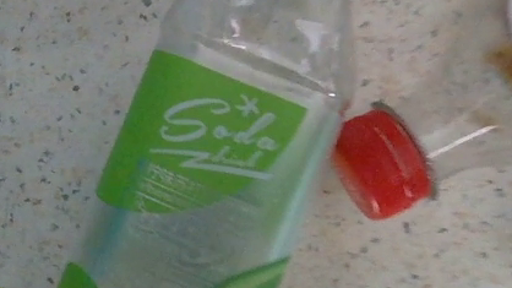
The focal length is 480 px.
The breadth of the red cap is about two centimetres.
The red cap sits thirteen centimetres from the camera.
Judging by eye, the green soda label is eleven centimetres from the camera.
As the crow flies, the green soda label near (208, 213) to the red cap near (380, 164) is five centimetres.
